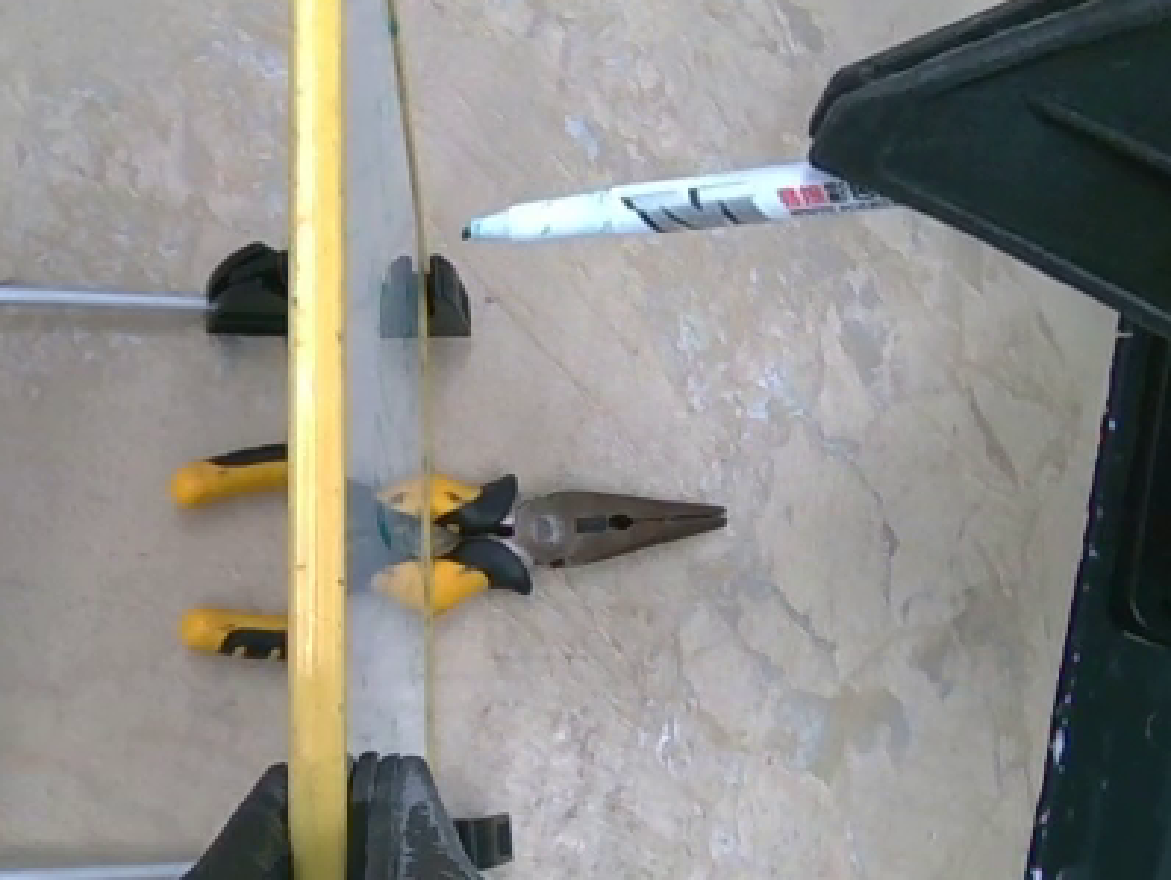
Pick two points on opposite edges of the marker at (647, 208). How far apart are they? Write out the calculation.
Physical span ≈ 7.5 cm
Opposite edges: (462, 232), (848, 184)
Span in the image = √((848 − 462)² + (232 − 184)²) = 389 px
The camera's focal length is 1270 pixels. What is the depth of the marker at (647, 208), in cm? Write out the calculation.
Depth = focal length × physical span / span in the image = 1270 × 7.5 / 389 = 24.5 cm
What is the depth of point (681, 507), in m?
0.372
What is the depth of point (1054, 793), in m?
0.398
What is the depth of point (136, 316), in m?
0.347
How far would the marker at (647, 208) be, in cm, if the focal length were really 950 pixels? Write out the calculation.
Depth = focal length × physical span / span in the image = 950 × 7.5 / 389 = 18.3 cm
